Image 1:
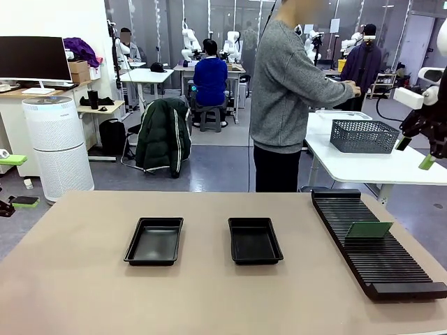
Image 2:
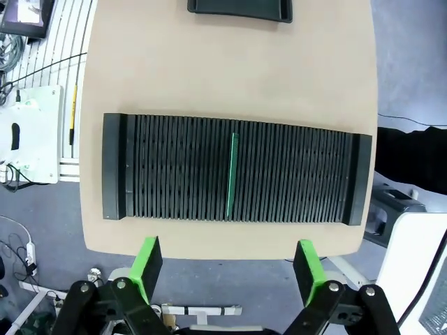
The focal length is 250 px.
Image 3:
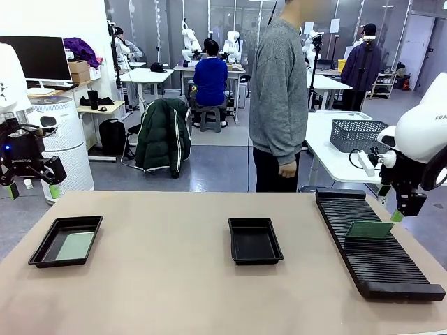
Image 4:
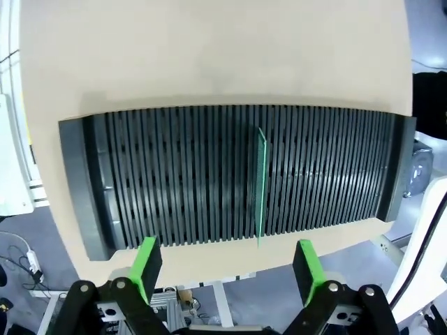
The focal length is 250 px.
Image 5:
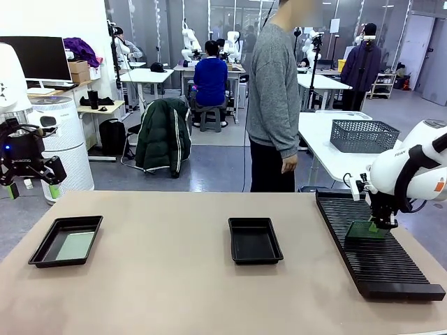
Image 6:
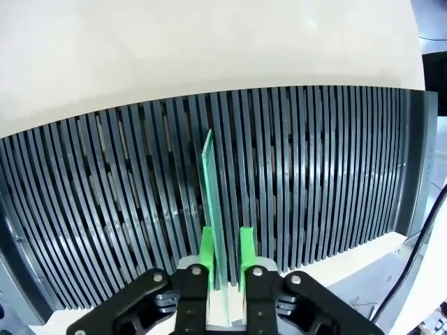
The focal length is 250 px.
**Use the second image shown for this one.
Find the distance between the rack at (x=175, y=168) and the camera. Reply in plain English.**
I'd estimate 41.7cm.

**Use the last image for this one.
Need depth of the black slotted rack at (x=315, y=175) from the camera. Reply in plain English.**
It's roughly 21.6cm from the lens.

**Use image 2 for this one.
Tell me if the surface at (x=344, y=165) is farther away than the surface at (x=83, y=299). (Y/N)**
Y

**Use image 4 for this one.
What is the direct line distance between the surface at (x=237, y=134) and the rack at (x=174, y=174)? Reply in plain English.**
It's about 8.7cm.

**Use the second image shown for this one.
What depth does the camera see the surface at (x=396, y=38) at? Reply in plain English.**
The camera is 132.8cm from the surface at (x=396, y=38).

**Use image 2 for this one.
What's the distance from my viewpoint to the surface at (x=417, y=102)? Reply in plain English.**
The depth is 142.6cm.

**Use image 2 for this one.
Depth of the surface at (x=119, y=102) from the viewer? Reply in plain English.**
It's about 40.9cm away.

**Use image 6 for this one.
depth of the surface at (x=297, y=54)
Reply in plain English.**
It's about 19.8cm away.

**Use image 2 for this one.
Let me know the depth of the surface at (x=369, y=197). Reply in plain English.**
I'd estimate 48.7cm.

